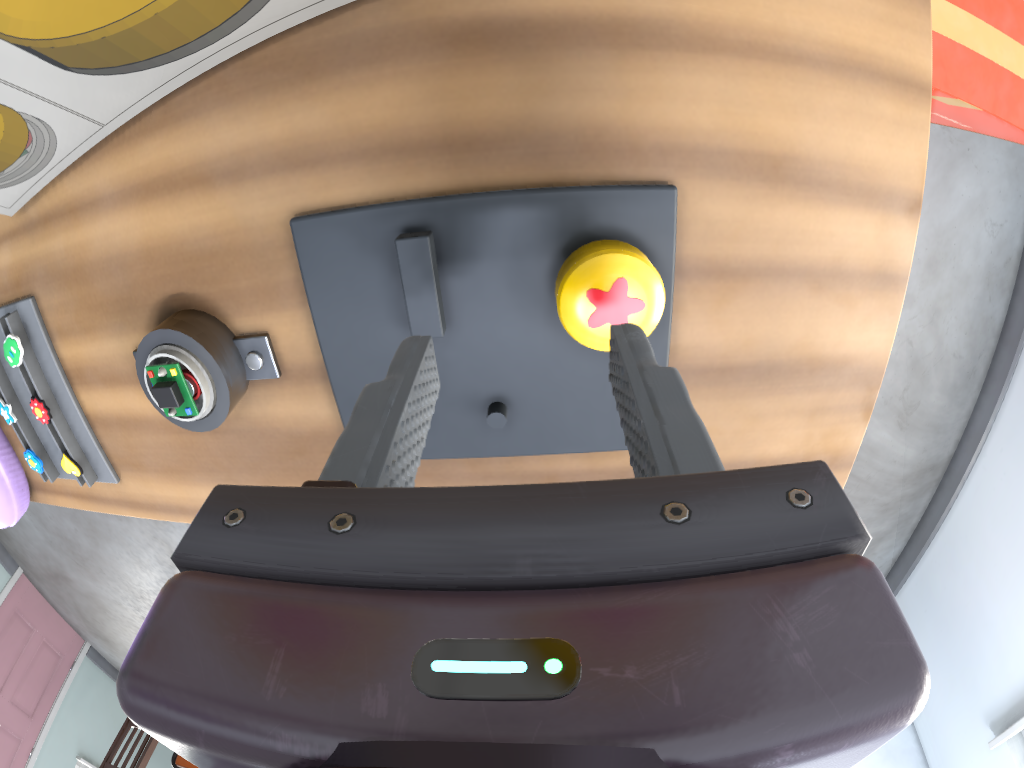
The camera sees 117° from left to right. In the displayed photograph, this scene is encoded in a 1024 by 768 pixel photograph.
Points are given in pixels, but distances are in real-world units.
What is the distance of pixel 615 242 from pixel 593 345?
0.137 feet

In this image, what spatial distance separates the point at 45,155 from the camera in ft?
0.489

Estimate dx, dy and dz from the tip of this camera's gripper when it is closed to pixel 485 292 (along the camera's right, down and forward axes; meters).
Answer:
(-0.014, -0.029, 0.042)

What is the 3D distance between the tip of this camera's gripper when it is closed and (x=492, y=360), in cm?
5.9

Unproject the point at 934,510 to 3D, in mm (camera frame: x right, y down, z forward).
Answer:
(1574, 471, 1365)

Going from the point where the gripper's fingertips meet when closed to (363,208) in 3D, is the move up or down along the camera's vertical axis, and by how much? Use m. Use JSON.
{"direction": "up", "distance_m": 0.061}

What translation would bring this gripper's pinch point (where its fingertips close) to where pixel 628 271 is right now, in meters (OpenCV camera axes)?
(0.040, -0.033, 0.016)

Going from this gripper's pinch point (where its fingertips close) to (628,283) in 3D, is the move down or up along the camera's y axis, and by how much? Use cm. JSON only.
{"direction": "up", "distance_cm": 2.8}

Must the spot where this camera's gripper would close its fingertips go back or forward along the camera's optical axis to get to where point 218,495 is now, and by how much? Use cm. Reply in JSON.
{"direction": "back", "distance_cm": 8.5}

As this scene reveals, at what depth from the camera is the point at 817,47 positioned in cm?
14.6

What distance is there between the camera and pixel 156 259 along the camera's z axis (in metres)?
0.201

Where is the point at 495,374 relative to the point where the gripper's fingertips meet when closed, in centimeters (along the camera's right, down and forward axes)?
(-1.1, 0.5, 6.2)

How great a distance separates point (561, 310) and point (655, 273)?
39mm

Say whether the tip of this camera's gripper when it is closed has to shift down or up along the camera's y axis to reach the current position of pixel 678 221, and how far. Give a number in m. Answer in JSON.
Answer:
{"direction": "up", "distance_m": 0.057}

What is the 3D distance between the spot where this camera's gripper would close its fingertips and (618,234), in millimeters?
69

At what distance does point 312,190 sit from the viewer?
7.37 inches

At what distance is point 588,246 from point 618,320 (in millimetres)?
31

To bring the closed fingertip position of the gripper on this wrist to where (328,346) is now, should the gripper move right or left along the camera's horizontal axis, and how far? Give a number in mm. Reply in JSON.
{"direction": "left", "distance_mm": 88}

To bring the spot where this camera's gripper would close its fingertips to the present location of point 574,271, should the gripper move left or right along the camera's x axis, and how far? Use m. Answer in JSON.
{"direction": "right", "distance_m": 0.020}

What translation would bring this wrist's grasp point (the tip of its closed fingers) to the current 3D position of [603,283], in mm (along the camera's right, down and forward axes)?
(31, -28, 19)
